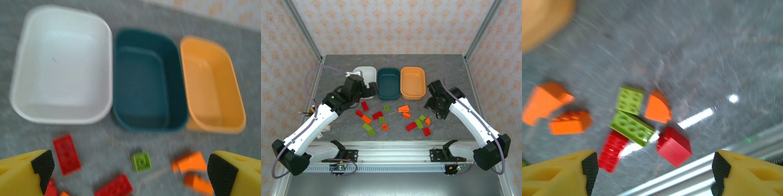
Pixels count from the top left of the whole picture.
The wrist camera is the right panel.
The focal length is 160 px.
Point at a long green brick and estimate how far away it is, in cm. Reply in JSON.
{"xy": [631, 128], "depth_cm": 23.9}
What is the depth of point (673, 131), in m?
0.230
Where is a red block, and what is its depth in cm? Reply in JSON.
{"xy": [674, 146], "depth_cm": 21.5}
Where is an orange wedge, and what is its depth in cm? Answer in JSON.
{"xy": [657, 107], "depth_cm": 20.3}
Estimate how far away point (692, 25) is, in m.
0.202
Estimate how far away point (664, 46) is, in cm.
21.3
